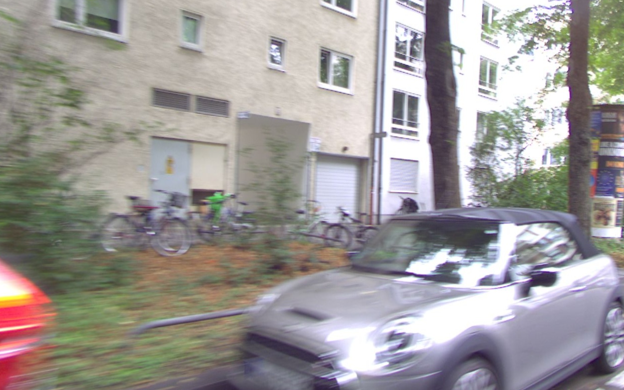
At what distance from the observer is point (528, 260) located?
424cm

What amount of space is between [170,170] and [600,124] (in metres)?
12.5

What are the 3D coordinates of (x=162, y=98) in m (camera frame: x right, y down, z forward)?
(-4.16, -2.57, 13.90)

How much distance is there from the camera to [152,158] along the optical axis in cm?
1375

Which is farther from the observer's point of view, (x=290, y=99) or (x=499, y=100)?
(x=499, y=100)

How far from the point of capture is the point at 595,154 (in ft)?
41.0

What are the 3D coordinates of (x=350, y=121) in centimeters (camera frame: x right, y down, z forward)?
(142, -266, 1864)

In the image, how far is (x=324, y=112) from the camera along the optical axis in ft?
58.4

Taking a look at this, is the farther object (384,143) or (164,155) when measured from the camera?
(384,143)

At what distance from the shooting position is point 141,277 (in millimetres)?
6935

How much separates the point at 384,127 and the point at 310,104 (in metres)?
3.85

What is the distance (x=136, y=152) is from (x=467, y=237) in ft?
35.3

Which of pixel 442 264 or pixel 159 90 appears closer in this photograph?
pixel 442 264

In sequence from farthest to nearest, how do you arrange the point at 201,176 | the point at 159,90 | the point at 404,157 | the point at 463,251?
the point at 404,157 → the point at 201,176 → the point at 159,90 → the point at 463,251

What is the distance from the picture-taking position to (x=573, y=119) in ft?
41.2

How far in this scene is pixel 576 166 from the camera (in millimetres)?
12580

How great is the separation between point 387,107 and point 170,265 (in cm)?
1400

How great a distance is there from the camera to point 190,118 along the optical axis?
47.2ft

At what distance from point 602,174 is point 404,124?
818 cm

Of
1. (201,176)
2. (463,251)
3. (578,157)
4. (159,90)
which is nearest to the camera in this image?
(463,251)

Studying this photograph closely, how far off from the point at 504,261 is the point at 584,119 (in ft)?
32.6

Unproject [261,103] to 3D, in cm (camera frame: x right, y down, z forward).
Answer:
(-161, -281, 1599)

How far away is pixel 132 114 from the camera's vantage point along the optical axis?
13.3 metres
